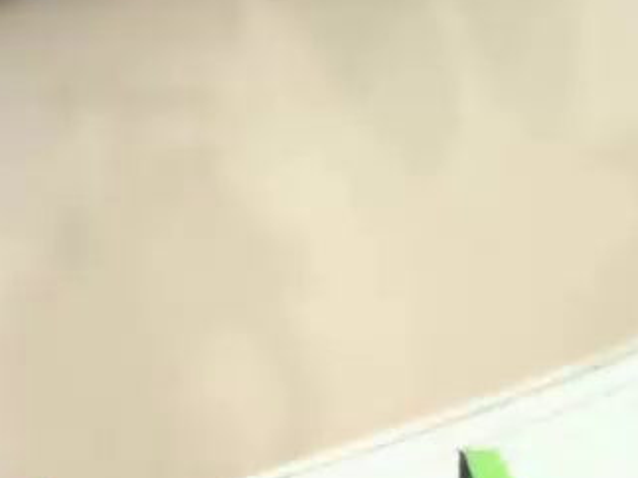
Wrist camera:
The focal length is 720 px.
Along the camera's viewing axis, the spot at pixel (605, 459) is 0.66 metres out.
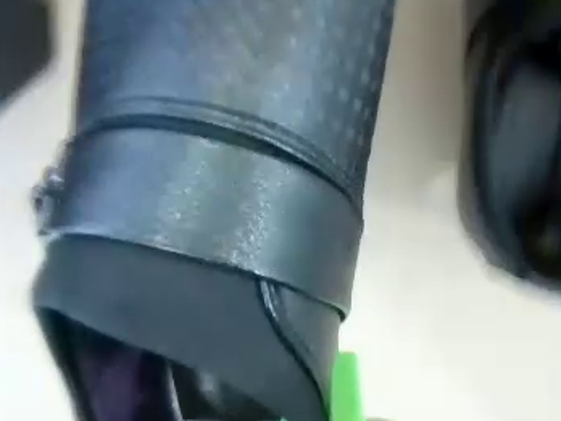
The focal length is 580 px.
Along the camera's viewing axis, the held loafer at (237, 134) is 0.10 metres out.
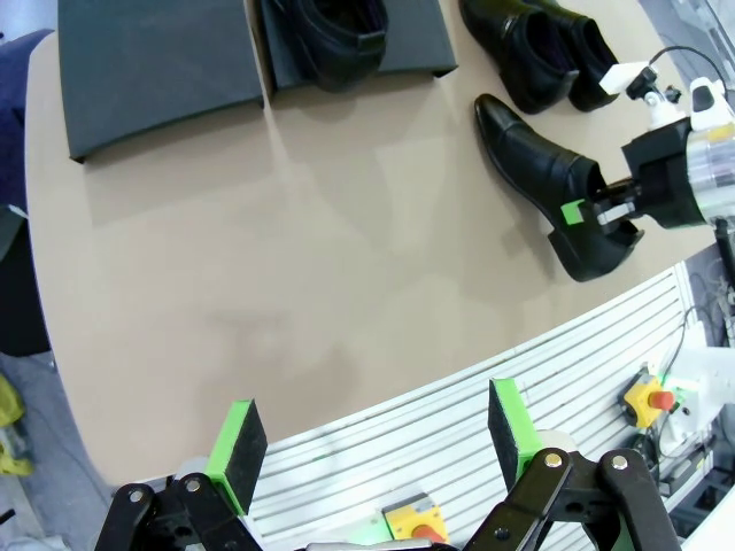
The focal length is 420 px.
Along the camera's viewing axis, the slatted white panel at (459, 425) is 0.61 metres out.
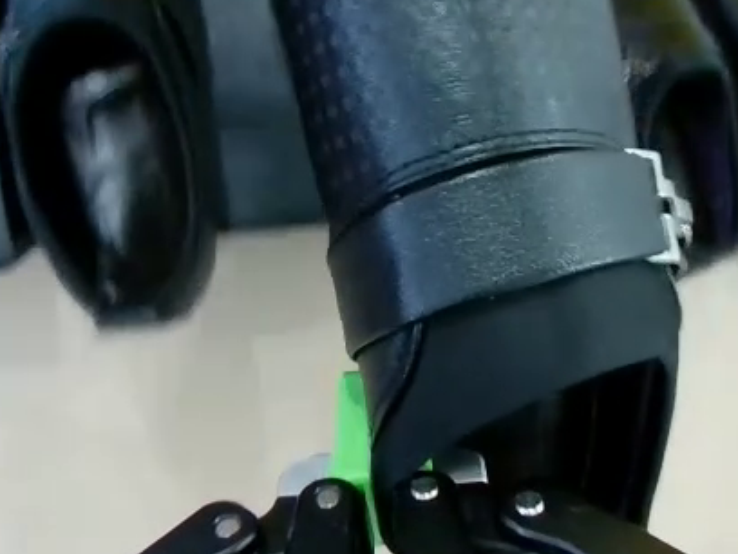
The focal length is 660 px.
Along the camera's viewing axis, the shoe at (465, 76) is 0.10 metres out.
